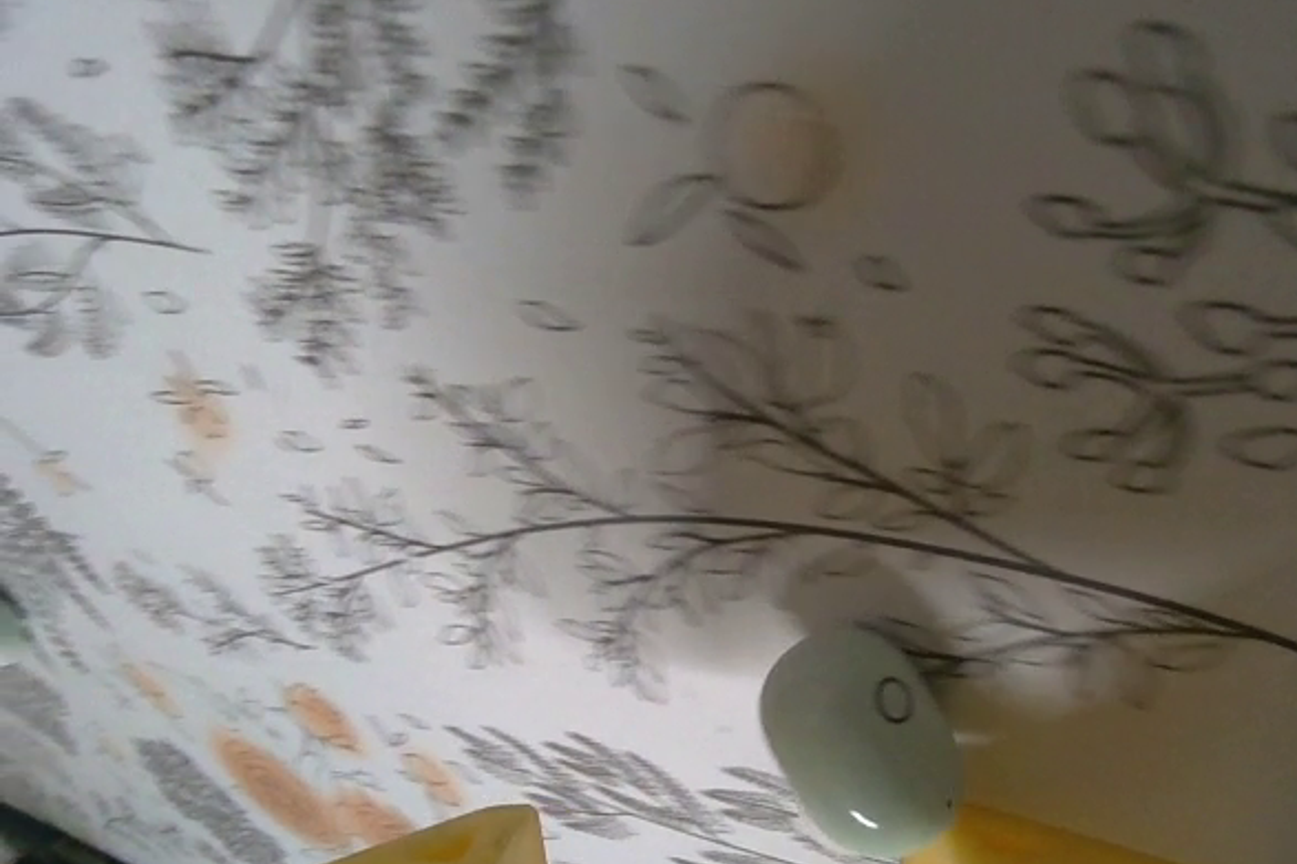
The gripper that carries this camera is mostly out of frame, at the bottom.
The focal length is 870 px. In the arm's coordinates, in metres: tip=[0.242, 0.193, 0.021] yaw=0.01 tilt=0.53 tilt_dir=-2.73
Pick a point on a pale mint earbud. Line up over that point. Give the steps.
Pale mint earbud: at (862, 739)
Spot straight below the gripper: (774, 754)
Gap right in the image ≈ 0.012 m
Gap up in the image ≈ 0.022 m
Image right, in the arm's axes = (cos(yaw), sin(yaw)) = (cos(0.01), sin(0.01)) = (1.000, 0.010)
Image up, in the arm's axes = (-sin(yaw), cos(yaw)) = (-0.010, 1.000)
Move = gap right × image right + gap up × image up = 0.012 × (1.000, 0.010) + 0.022 × (-0.010, 1.000) = (0.012, 0.022) m
Target = tip + move = (0.242, 0.193) + (0.012, 0.022) = (0.254, 0.215) m
Distance to move = √(0.012² + 0.022²) = 0.025 m
Lined up already (within 0.02 m)? 0.025 ≥ 0.02, so no
